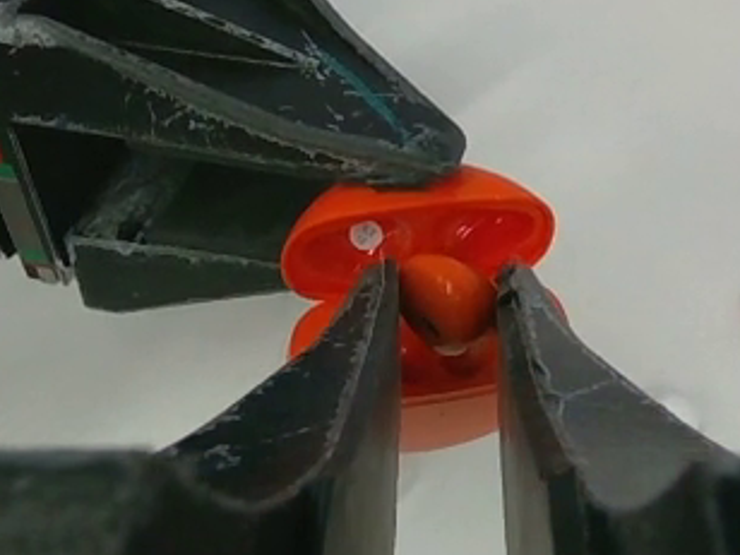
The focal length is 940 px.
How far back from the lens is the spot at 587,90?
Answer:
Roughly 37.3 centimeters.
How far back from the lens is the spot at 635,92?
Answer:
Roughly 37.3 centimeters.
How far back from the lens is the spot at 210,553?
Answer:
Roughly 4.7 centimeters.
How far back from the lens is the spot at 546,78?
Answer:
Roughly 37.8 centimeters.
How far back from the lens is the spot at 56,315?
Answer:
Roughly 33.1 centimeters.
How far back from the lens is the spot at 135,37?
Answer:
Roughly 17.3 centimeters.
